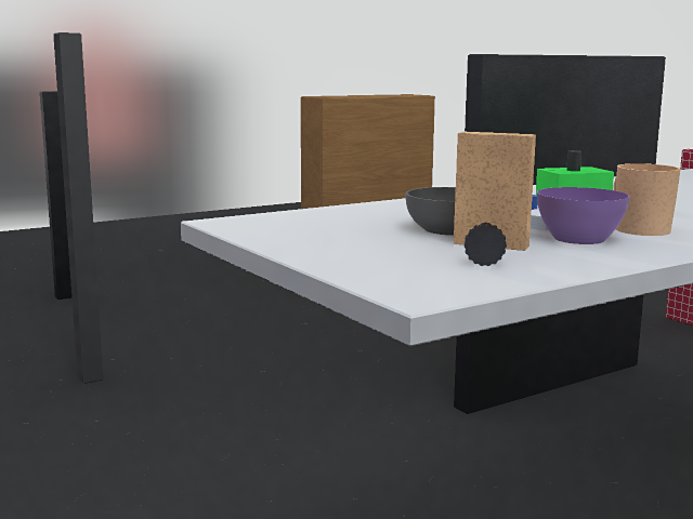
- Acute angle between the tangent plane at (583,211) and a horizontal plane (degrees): 79
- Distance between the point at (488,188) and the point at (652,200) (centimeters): 24.6
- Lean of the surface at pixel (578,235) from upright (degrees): 34
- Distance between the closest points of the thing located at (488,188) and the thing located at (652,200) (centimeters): 17.4
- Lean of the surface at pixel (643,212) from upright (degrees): 4
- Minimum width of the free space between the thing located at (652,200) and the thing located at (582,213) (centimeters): 2.3
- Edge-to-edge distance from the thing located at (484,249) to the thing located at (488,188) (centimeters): 0.5
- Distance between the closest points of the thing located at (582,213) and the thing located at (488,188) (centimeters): 3.5
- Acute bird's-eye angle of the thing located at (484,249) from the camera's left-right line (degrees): 80
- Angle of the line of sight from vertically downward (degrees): 77
